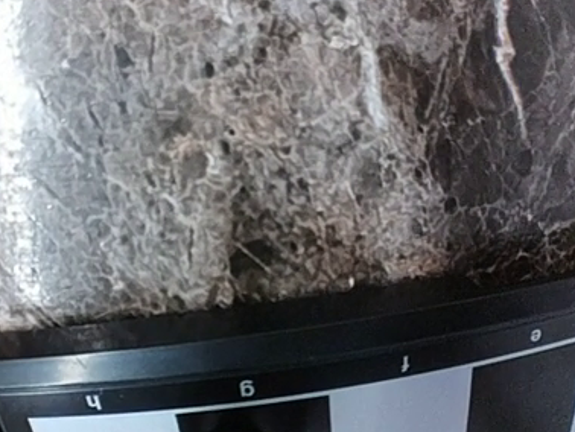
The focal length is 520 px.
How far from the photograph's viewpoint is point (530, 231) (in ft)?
0.383

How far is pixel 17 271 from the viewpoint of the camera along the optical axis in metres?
0.104

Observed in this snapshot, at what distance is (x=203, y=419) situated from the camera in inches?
3.94

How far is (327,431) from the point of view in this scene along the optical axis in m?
0.104

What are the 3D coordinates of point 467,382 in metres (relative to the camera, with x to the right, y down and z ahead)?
(0.040, 0.036, 0.105)

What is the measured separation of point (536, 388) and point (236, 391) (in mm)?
69

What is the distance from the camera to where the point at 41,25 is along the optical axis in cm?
9.3

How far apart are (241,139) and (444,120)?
44 millimetres

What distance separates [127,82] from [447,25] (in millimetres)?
68

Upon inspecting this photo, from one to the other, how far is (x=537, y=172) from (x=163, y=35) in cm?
8.8

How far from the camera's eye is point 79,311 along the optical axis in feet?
0.356

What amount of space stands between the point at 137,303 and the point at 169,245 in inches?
0.61

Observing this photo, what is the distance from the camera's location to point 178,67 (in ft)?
0.323

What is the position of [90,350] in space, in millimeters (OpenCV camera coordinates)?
(-39, 27, 96)

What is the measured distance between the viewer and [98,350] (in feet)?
0.316

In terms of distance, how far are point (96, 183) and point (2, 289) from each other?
0.114 feet

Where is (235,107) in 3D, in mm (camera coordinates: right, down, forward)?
(-10, -22, 102)

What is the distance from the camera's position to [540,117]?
0.110 metres
